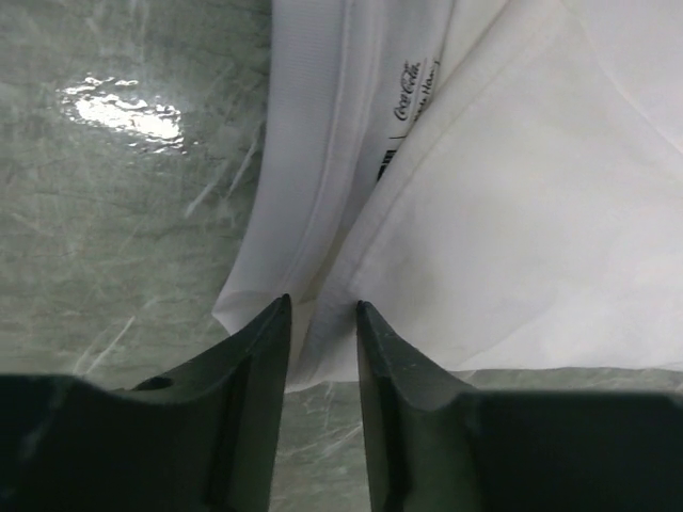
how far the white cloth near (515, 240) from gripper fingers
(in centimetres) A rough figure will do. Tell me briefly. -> Right now, the white cloth near (515, 240) is 8cm from the gripper tips.
